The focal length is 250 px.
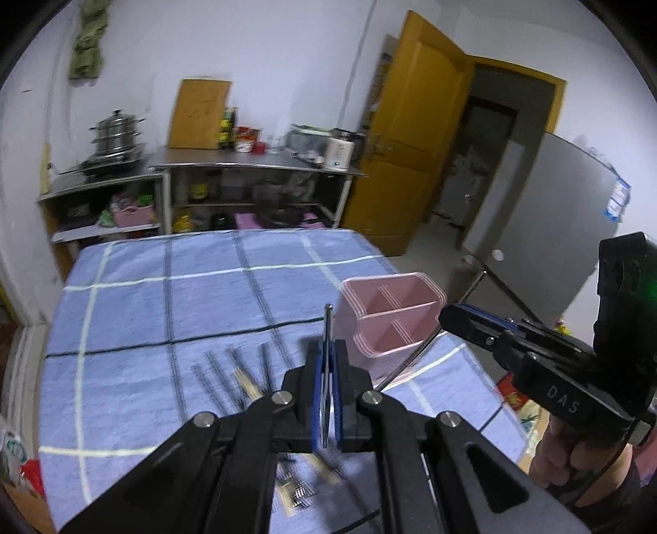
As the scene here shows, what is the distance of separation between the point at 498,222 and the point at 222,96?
9.559 feet

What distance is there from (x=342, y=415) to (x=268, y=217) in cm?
144.6

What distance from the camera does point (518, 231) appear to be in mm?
895

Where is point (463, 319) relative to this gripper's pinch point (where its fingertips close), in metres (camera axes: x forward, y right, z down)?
(0.008, 0.086, -0.012)

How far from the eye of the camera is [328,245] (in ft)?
2.10

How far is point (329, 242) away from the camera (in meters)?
0.65

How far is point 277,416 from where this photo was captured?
0.236 ft

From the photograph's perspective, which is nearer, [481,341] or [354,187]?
[481,341]

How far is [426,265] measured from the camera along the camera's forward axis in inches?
90.73

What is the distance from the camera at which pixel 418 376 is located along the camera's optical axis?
14.98 inches

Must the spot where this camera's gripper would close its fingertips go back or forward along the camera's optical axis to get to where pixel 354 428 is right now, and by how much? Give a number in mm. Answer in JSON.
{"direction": "back", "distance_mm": 62}

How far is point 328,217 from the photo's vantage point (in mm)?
1643

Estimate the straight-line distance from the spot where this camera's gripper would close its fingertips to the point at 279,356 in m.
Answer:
0.25

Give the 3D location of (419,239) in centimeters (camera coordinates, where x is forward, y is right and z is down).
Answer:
(279.5, 110.3, -50.0)

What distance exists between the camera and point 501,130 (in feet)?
7.16

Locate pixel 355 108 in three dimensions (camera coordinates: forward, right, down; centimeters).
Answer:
(151.9, 22.5, -126.5)

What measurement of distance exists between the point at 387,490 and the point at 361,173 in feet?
5.01

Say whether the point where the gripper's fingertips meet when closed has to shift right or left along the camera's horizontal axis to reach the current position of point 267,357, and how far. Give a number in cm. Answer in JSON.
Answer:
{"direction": "left", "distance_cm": 8.3}

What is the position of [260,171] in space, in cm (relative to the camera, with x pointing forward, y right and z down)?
(145.8, -40.8, -70.5)

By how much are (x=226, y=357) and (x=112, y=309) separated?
0.752 feet

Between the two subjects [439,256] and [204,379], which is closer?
[204,379]

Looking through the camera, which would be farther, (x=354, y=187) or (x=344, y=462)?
(x=354, y=187)

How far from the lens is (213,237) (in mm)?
538

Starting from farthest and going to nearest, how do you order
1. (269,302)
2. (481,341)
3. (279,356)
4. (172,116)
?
1. (172,116)
2. (269,302)
3. (279,356)
4. (481,341)

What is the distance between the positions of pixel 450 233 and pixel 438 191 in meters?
0.67

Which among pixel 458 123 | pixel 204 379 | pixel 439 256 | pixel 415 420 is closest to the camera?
pixel 415 420

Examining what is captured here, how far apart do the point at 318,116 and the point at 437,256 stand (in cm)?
187.8
